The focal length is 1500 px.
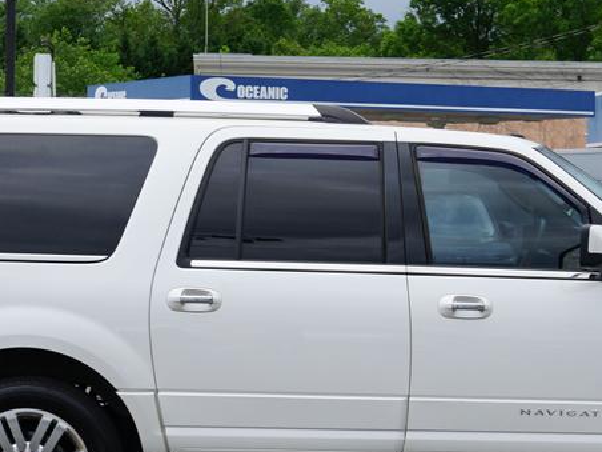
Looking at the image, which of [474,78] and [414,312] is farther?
[474,78]

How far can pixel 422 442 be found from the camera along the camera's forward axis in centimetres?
639

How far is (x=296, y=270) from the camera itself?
21.2 ft

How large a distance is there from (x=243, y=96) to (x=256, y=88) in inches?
25.8

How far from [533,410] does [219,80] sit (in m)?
40.5

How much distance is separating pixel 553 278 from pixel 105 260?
76.4 inches

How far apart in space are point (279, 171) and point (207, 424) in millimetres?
1155

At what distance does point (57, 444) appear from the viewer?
21.3 ft

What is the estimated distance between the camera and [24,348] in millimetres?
6546

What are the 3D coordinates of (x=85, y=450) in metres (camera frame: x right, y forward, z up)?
(-0.92, 6.45, -0.96)

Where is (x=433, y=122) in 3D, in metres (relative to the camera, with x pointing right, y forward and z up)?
(4.49, 50.66, 3.52)

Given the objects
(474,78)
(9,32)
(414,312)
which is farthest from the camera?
(474,78)

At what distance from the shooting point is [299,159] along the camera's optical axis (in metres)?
6.68

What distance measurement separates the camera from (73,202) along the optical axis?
6.63m

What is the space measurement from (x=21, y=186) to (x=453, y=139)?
193cm

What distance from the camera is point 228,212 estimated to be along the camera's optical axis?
21.6 ft

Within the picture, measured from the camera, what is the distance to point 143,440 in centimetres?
648

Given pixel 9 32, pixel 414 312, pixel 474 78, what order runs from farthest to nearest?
pixel 474 78 → pixel 9 32 → pixel 414 312

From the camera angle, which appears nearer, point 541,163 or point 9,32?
point 541,163

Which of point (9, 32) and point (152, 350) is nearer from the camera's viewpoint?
point (152, 350)

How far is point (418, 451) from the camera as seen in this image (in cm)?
640

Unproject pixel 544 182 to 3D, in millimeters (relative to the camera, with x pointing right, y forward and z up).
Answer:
(1085, 6657, 197)

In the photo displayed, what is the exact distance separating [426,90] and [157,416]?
43205 millimetres
